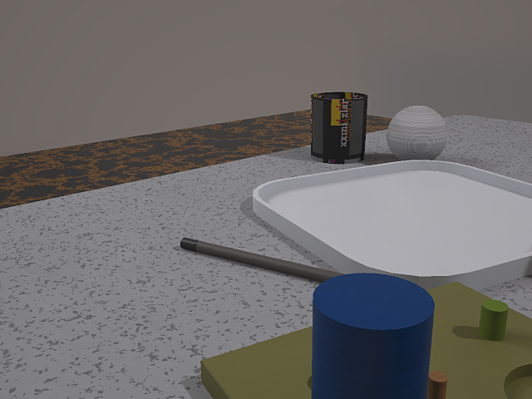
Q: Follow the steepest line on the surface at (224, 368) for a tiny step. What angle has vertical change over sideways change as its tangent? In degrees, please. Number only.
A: 0
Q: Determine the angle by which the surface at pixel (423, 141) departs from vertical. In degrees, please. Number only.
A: 1
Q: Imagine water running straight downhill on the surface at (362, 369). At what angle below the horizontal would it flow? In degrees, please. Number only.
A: 90
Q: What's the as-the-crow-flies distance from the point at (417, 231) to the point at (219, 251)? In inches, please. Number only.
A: 5
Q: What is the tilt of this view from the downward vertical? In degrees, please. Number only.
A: 72
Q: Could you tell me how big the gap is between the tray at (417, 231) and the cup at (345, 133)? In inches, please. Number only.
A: 2
